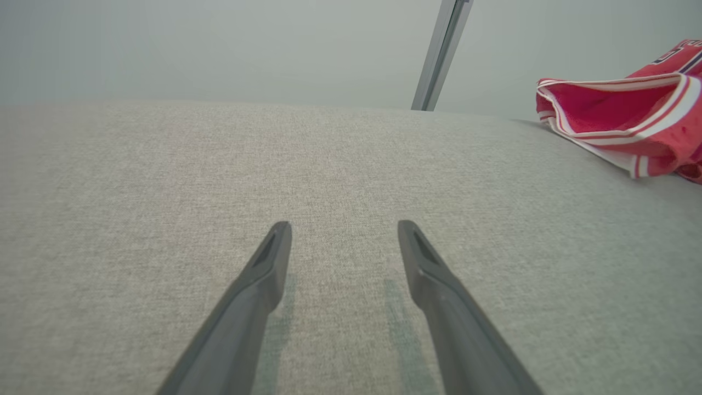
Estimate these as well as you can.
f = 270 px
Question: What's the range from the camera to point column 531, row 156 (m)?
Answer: 0.249 meters

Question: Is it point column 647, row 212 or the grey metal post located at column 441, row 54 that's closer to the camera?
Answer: Point column 647, row 212

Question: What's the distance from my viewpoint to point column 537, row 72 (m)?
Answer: 0.639 meters

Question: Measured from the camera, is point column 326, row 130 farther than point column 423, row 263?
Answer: Yes

